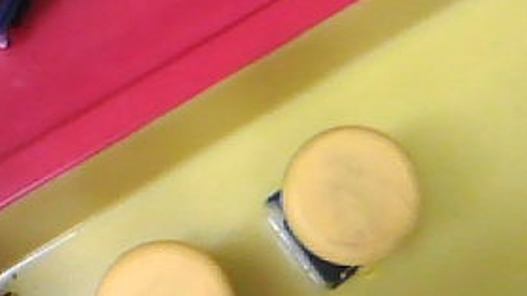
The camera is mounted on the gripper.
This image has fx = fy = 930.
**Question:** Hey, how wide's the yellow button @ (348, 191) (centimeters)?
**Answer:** About 3.8 cm

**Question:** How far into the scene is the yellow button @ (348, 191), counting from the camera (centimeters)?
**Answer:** About 25.1 cm

